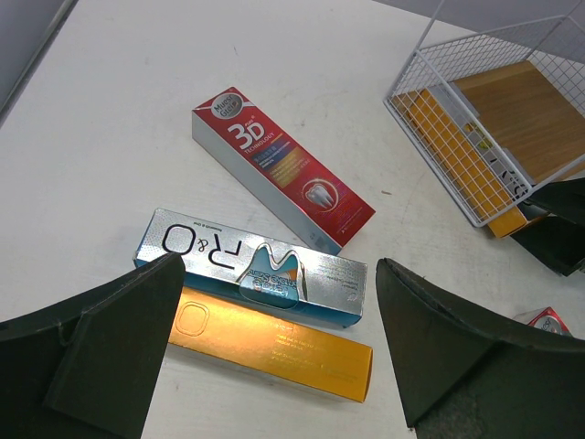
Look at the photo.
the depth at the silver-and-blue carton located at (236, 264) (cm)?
28.6
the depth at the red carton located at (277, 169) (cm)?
33.3
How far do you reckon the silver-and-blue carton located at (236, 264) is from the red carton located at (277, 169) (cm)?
10.0
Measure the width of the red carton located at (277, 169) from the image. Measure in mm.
65
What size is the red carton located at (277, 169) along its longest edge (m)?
0.191
